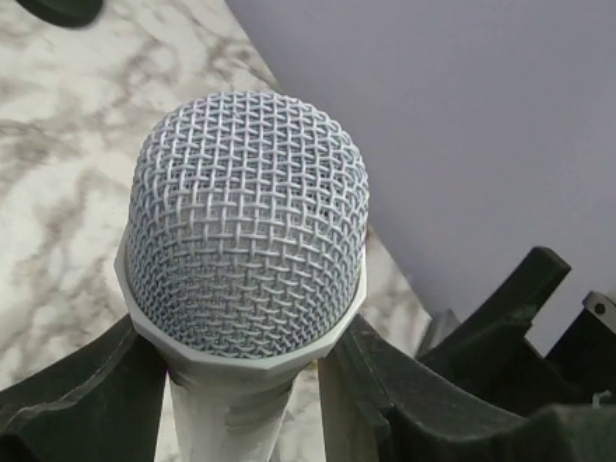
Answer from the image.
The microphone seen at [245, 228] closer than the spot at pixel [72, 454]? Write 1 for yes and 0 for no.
0

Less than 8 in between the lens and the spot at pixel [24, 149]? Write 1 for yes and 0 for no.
0

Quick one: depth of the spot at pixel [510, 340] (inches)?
11.7 in.

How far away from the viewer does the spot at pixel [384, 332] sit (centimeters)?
73.6 cm.

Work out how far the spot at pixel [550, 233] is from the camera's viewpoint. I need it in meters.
0.754 m.

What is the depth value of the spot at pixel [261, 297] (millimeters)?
95 mm.

